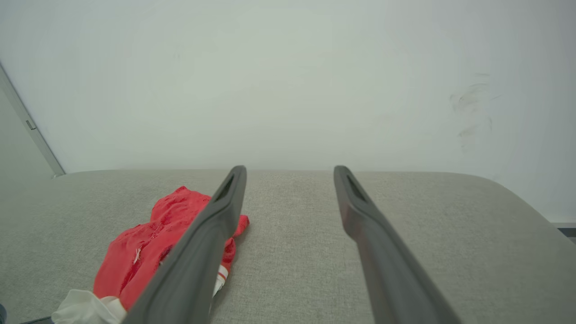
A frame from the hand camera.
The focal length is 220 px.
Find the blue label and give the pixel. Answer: The camera can't see the blue label from here.
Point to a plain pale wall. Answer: (288, 90)
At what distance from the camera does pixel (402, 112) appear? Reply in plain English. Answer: I'd say 22.2 in.
